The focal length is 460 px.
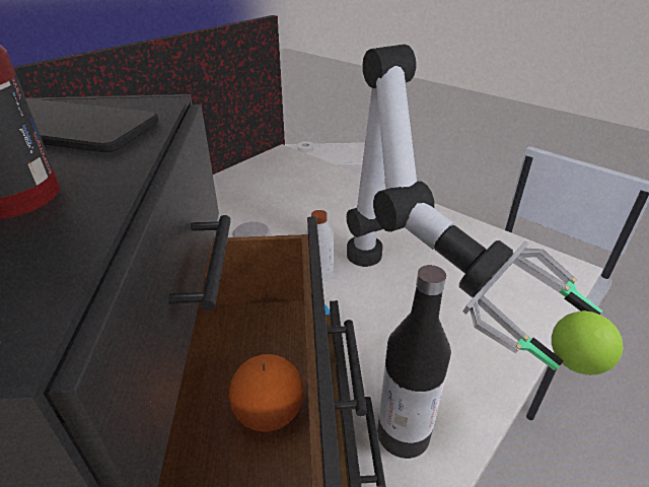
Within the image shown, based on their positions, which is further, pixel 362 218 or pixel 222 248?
pixel 362 218

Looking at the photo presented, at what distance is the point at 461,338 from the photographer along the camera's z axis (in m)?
0.808

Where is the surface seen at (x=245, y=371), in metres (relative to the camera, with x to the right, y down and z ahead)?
(-0.082, 0.132, 0.473)

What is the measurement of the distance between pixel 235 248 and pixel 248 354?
0.450ft

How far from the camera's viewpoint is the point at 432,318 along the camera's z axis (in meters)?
0.503

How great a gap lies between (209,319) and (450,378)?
0.395 meters

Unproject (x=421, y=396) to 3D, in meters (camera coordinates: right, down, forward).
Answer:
(0.116, 0.183, 0.548)

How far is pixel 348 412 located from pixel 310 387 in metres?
0.139

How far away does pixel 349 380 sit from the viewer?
28.98 inches

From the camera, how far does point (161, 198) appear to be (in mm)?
338

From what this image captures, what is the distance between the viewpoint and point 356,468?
47.3 cm

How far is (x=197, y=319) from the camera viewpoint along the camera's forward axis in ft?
2.068

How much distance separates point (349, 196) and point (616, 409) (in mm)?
1416

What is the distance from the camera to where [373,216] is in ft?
2.982

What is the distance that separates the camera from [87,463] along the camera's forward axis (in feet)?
0.783

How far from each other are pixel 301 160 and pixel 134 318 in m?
1.142

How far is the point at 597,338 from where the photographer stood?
504 millimetres

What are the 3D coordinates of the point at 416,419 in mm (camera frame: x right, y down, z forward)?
(115, 222, 577)

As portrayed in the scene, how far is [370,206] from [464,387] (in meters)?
0.366
